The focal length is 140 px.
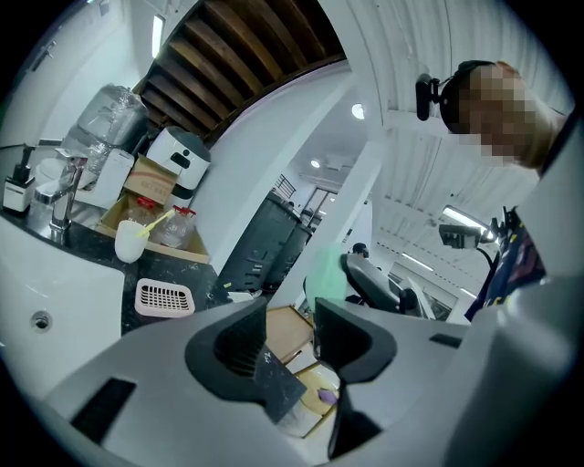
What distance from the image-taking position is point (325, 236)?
4.360ft

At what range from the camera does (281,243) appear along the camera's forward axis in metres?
1.319

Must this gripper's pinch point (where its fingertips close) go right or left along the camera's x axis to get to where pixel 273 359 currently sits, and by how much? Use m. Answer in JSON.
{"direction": "left", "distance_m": 0.049}

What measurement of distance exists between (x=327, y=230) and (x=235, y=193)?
910mm

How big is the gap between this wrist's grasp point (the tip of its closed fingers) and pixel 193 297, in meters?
0.328

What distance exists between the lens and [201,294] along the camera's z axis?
0.317 metres

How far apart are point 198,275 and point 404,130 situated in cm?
228.2

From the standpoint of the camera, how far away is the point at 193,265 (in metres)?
0.408

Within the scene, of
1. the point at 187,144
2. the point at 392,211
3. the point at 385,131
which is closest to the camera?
the point at 187,144

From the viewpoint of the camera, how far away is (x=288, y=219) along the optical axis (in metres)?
1.245

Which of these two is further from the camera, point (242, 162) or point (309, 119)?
point (242, 162)

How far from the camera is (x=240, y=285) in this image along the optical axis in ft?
3.667

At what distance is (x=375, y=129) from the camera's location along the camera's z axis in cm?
119.3

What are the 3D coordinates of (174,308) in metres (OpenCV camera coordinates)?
(-0.235, 0.154, 0.208)

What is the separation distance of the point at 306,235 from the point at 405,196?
2133mm

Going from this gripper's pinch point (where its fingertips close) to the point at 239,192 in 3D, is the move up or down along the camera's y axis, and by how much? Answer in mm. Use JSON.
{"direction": "up", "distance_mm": 292}

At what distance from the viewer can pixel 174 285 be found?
257 mm

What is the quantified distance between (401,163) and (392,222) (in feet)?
6.811

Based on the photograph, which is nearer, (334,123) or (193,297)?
(193,297)

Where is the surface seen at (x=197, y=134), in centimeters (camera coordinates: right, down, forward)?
(-132.7, -139.7, 148.7)

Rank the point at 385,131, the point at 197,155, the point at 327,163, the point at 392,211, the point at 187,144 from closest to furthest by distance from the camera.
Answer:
the point at 187,144 < the point at 197,155 < the point at 385,131 < the point at 392,211 < the point at 327,163

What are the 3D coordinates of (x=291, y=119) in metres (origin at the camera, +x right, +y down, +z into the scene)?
(0.003, -0.798, 0.814)

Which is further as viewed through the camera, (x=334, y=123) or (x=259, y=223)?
(x=334, y=123)

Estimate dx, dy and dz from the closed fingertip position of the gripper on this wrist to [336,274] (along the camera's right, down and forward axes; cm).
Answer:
(3.7, -1.2, 2.0)

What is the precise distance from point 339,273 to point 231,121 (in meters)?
2.537

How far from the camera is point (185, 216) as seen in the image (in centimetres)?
84.2

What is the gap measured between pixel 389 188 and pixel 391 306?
2.957m
